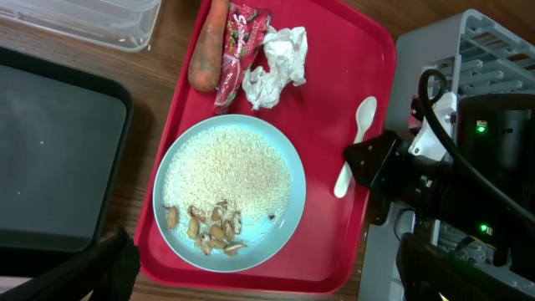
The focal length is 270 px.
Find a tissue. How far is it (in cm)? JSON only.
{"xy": [285, 42], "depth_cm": 32.2}
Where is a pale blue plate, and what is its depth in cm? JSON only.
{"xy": [218, 262], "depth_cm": 32.0}
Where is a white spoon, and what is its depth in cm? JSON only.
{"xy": [366, 109], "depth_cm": 41.5}
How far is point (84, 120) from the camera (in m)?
0.275
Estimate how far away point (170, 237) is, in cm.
29.7
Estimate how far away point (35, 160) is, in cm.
25.9
